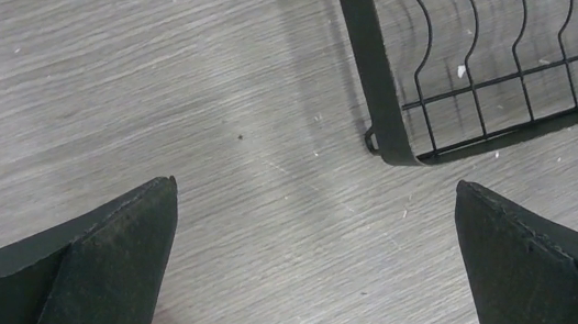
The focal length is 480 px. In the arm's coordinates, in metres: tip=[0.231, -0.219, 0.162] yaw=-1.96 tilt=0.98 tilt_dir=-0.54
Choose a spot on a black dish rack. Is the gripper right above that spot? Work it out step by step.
Black dish rack: pixel (534, 13)
Where the gripper would land: (266, 182)
Gap right in the image: about 0.187 m
Gap up in the image: about 0.118 m
Image right, in the arm's axes = (cos(yaw), sin(yaw)) = (cos(-1.96), sin(-1.96)) = (-0.379, -0.925)
Image up, in the arm's axes = (-sin(yaw), cos(yaw)) = (0.925, -0.379)
Move = gap right * image right + gap up * image up = 0.187 * (-0.379, -0.925) + 0.118 * (0.925, -0.379) = (0.038, -0.218) m
Goal = tip + move = (0.231, -0.219) + (0.038, -0.218) = (0.269, -0.437) m
Length of the move = sqrt(0.038^2 + (-0.218)^2) = 0.221 m
Lined up (within 0.02 m)? 0.221 >= 0.02, so no
